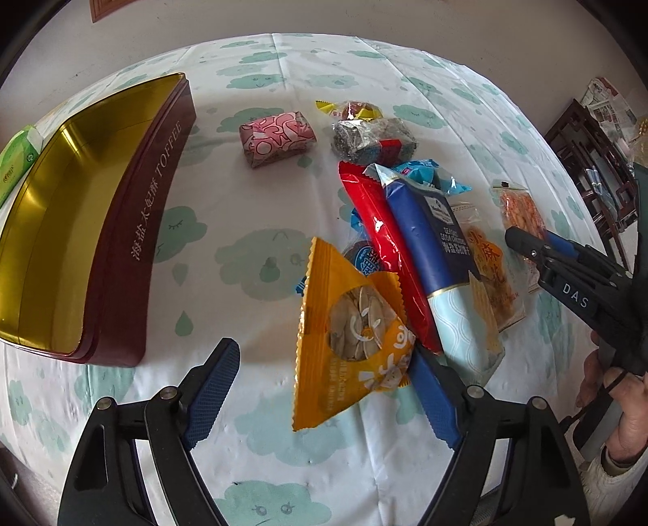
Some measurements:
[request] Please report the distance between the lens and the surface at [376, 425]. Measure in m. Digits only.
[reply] 0.114
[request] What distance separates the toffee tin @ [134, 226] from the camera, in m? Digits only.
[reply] 0.105
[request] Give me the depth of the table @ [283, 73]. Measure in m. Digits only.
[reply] 0.230
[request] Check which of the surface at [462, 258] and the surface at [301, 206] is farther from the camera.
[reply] surface at [301, 206]
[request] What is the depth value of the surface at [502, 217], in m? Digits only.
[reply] 0.177
